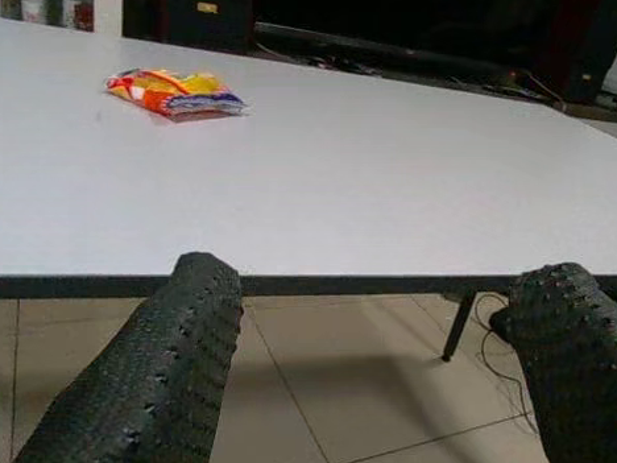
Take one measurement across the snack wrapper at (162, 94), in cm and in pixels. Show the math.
Physical size ≈ 13.6 cm
Edge pixels: (108, 91), (241, 99)
Apparent size = √((241 - 108)² + (99 - 91)²) = 133 px
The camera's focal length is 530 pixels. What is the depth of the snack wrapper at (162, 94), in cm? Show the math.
Depth = focal length · physical size / apparent size = 530 · 13.6 / 133 = 54.2 cm
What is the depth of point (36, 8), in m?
1.171
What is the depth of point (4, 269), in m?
0.257
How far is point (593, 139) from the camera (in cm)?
89.3
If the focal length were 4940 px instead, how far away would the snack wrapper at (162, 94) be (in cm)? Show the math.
Depth = focal length · physical size / apparent size = 4940 · 13.6 / 133 = 505.1 cm
